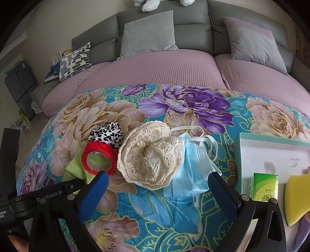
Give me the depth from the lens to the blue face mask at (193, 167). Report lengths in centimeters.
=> ~13.3 cm
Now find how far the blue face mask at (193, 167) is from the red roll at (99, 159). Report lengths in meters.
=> ~0.138 m
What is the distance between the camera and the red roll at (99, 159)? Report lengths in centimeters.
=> ~16.8 cm
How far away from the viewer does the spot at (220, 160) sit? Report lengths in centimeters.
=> ~15.2 cm
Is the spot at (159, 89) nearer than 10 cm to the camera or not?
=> Nope
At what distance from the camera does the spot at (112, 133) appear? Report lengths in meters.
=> ~0.164 m
